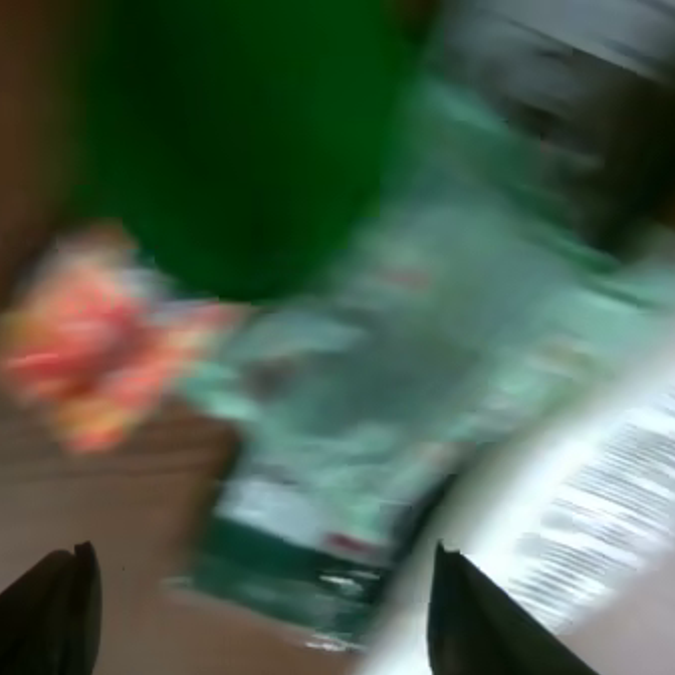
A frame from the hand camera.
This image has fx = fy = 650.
The sideways correction needed to align the end effector with the orange packet at pixel (91, 354) is 4.9 cm left.
Only counting the approach direction, the orange packet at pixel (91, 354) is forward of the fingertip plane by 11.6 cm.
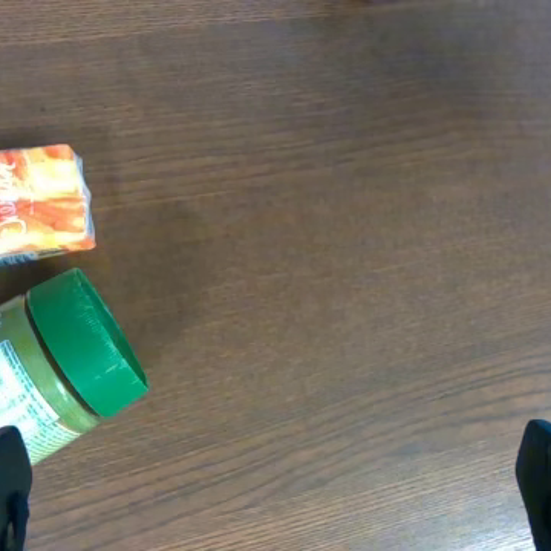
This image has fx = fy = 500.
The sideways correction needed to align the end effector with the green-lidded plastic jar at pixel (16, 375) is 9.8 cm left.
Only counting the approach direction, the orange carton at pixel (0, 207) is forward of the fingertip plane by 15.7 cm.
